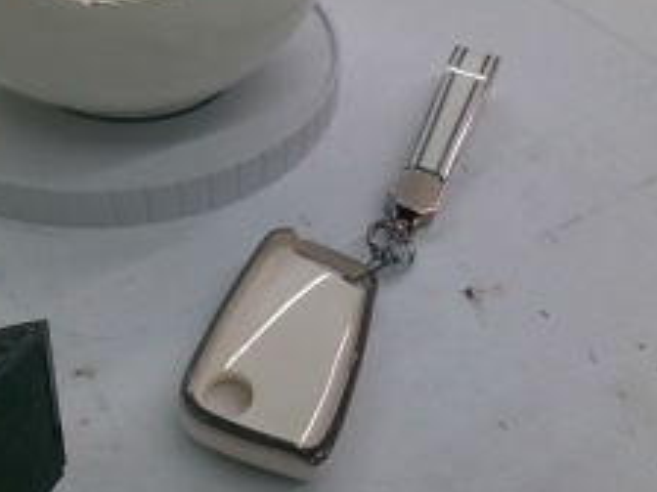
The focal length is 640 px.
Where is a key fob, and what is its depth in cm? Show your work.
Position in the image: (274, 364)
Edges: (216, 322), (354, 387)
Apparent size = sqrt((354 - 216)**2 + (387 - 322)**2) = 153 px
True size ~ 3.9 cm
Distance = focal length * true size / apparent size = 640 * 3.9 / 153 = 16.3 cm
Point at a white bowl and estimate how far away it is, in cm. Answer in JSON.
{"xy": [115, 39], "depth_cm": 16.0}
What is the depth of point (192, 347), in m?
0.18
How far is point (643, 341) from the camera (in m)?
0.19
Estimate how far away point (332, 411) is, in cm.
15.4
